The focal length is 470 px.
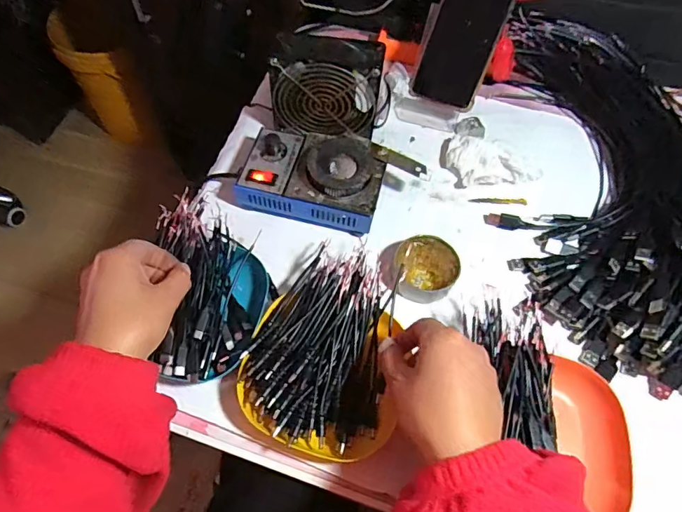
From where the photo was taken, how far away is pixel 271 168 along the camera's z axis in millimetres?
508

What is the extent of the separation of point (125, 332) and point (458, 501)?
0.233m

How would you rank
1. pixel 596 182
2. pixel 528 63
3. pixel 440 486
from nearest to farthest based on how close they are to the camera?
pixel 440 486
pixel 596 182
pixel 528 63

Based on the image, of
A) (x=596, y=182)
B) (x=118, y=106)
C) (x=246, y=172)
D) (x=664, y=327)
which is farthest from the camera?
(x=118, y=106)

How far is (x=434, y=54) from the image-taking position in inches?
27.99

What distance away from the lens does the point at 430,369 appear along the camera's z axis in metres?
0.327

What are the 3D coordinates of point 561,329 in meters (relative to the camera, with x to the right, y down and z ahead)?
(0.210, 0.071, 0.474)

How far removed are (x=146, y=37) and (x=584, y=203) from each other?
2.473 feet

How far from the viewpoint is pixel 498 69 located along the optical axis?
613 millimetres

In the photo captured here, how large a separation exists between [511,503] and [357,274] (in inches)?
8.85

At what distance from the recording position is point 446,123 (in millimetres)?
598

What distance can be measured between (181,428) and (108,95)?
97.5cm

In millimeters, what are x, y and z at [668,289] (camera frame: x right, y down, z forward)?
(284, 29, 439)

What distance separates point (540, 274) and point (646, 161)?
191 millimetres

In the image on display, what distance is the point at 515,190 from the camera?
21.62 inches

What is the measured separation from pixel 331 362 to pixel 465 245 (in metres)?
0.205

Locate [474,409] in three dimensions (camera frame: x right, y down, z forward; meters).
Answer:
(0.086, 0.100, 0.315)

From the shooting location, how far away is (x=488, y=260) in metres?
0.508

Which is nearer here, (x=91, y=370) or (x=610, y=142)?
(x=91, y=370)

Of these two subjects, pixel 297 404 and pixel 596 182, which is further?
pixel 596 182

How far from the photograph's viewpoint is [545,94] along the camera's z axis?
2.053 ft

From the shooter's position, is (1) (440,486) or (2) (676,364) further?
(2) (676,364)

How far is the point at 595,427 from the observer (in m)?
0.406
